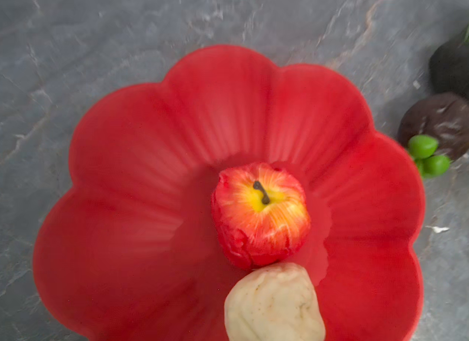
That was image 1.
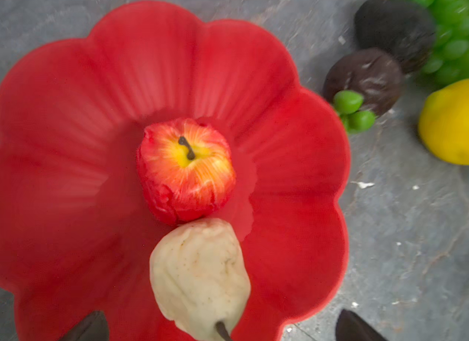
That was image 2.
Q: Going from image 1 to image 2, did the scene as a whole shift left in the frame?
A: Yes
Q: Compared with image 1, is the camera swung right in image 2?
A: Yes
